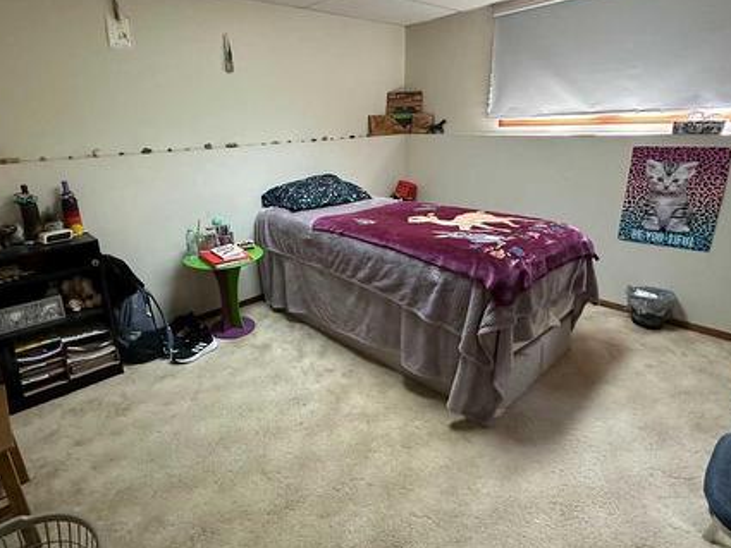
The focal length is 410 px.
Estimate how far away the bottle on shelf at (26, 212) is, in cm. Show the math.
Opposite edges: (22, 184), (36, 240)
Actual size parallel to the image plane ≈ 31.2 cm
Apparent size = √((36 - 22)² + (240 - 184)²) = 58 px
Depth = focal length × actual size / apparent size = 410 × 31.2 / 58 = 220.6 cm
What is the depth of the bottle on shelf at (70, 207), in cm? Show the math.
Opposite edges: (65, 180), (75, 235)
Actual size parallel to the image plane ≈ 31.2 cm
Apparent size = √((75 - 65)² + (235 - 180)²) = 56 px
Depth = focal length × actual size / apparent size = 410 × 31.2 / 56 = 228.4 cm
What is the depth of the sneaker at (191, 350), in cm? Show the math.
Opposite edges: (171, 362), (214, 336)
Actual size parallel to the image plane ≈ 31.7 cm
Apparent size = √((214 - 171)² + (362 - 336)²) = 50 px
Depth = focal length × actual size / apparent size = 410 × 31.7 / 50 = 259.9 cm
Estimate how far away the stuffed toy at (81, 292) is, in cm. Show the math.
Opposite edges: (65, 304), (100, 293)
Actual size parallel to the image plane ≈ 20.9 cm
Apparent size = √((100 - 65)² + (304 - 293)²) = 37 px
Depth = focal length × actual size / apparent size = 410 × 20.9 / 37 = 231.6 cm
